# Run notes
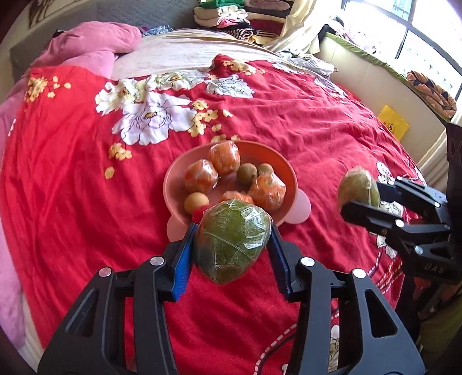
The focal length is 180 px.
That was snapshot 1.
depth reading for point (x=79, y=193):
178 mm
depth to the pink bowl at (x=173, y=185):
200 mm
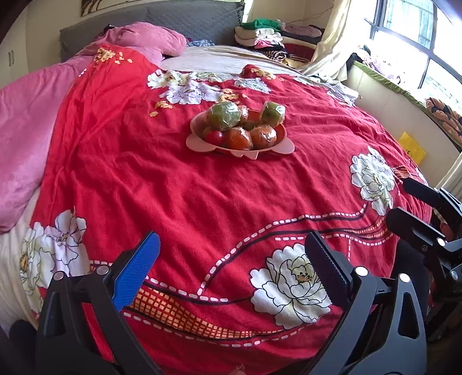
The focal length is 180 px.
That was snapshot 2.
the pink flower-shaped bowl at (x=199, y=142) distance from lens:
243 mm
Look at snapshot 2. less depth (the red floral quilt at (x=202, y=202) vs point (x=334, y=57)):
the red floral quilt at (x=202, y=202)
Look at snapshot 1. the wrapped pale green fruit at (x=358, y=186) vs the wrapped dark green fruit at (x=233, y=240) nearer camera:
the wrapped dark green fruit
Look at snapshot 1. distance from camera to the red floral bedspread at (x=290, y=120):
303 mm
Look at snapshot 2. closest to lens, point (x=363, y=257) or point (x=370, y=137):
point (x=363, y=257)
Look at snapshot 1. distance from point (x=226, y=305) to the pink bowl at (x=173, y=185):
143 mm
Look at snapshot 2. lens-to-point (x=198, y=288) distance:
135 mm
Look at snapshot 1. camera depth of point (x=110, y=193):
184 mm
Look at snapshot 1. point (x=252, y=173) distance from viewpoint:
215 mm
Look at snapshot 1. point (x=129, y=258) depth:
152 mm
